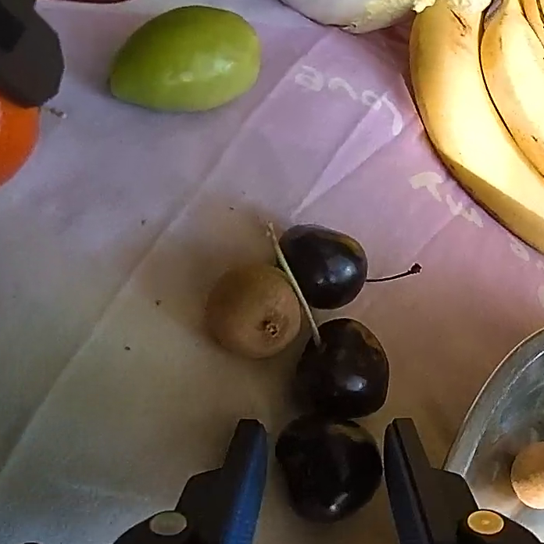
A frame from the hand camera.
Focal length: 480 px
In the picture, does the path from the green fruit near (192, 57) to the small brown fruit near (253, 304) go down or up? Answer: down
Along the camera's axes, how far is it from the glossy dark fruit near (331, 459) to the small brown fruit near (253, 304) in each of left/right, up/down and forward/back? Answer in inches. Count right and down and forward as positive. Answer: -0.8, -1.5, 0.2
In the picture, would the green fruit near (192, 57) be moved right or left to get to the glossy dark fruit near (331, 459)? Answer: right
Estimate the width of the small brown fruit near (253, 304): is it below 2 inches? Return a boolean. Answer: True
